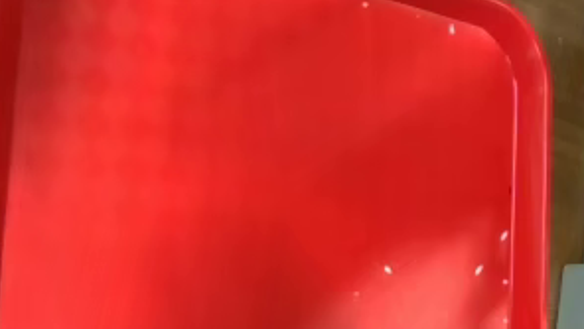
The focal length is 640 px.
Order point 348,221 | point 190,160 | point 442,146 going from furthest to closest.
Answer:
point 442,146 > point 348,221 > point 190,160

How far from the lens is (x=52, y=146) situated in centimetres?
25.1

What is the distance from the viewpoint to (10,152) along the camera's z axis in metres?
0.244

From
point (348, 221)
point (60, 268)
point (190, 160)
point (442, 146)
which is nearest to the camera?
point (60, 268)

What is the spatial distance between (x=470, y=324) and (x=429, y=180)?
0.083 metres

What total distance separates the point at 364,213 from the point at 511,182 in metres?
0.108

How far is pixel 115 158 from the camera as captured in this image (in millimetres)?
263

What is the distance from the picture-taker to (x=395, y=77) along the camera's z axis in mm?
339

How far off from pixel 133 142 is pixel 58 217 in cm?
4.3

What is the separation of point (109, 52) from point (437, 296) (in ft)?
0.670

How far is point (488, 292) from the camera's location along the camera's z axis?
1.164 ft

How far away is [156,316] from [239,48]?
0.125 m

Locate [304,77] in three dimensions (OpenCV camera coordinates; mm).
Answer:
(6, -41, 312)

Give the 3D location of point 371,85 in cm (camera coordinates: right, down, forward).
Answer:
(4.1, -4.0, 33.0)

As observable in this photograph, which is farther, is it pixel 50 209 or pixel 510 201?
pixel 510 201

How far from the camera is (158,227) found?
268 mm

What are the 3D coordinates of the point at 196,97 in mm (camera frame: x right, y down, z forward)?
(-42, -29, 284)

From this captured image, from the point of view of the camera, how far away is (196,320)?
272 millimetres

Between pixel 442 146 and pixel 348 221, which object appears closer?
pixel 348 221

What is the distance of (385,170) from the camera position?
329 millimetres

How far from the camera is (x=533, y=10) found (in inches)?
15.84

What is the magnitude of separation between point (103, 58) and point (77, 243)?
0.251ft
